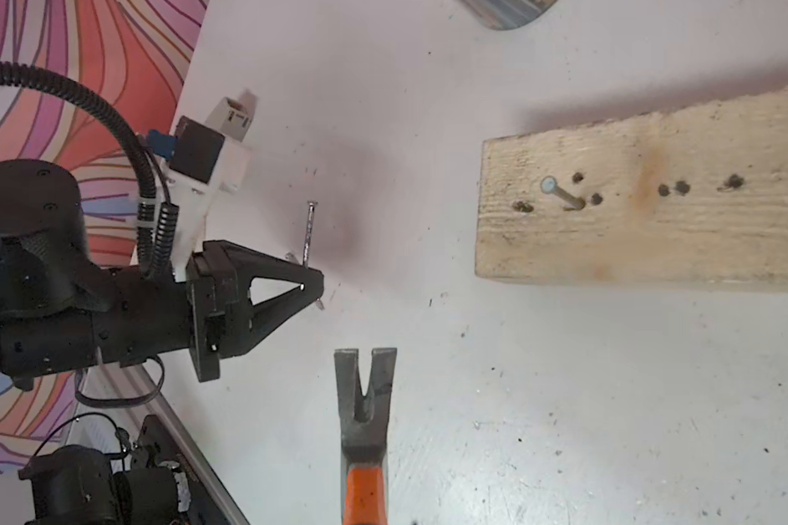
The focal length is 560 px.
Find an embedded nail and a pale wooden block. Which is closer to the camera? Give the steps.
Embedded nail: at (556, 190), depth ≈ 29.7 cm
Pale wooden block: at (722, 201), depth ≈ 25.5 cm
Comparison: 25.5 < 29.7
Closer to the camera: pale wooden block
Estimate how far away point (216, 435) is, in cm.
56.4
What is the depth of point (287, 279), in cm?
39.8
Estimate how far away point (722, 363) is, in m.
0.279
